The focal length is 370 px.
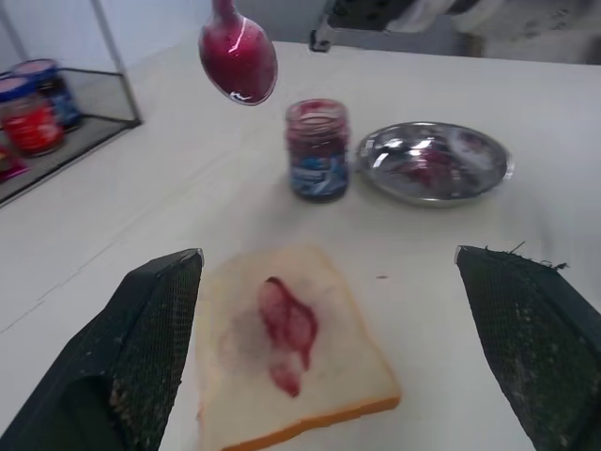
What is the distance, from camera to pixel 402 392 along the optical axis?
0.210 meters

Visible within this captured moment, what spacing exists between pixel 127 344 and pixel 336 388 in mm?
166

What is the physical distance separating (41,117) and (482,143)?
49.7cm

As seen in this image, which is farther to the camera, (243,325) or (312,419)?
(243,325)

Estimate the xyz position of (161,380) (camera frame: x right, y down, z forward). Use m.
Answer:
(-0.027, 0.030, 0.071)

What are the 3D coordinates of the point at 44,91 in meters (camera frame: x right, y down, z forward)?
(-0.322, -0.171, 0.460)

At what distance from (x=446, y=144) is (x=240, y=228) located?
228mm

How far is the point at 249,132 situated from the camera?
0.464 meters

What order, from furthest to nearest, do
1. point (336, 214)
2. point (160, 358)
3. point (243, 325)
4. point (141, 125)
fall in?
1. point (141, 125)
2. point (336, 214)
3. point (243, 325)
4. point (160, 358)

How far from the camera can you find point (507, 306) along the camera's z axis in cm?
7.8

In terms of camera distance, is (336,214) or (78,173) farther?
(78,173)

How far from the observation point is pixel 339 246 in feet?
0.993

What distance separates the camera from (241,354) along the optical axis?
0.222 m

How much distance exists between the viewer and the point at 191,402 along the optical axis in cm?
21.5

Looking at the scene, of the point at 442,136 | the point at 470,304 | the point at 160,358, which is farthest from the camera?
the point at 442,136

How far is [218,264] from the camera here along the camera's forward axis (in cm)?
29.7

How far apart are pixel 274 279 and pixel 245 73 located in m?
0.156

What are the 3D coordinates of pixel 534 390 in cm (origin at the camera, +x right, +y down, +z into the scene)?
(4.4, 3.1, 6.9)

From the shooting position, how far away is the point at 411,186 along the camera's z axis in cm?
34.8

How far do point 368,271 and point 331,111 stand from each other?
0.145 m

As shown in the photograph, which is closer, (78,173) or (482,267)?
(482,267)

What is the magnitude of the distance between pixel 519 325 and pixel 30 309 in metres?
0.322

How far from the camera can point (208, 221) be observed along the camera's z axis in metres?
0.339
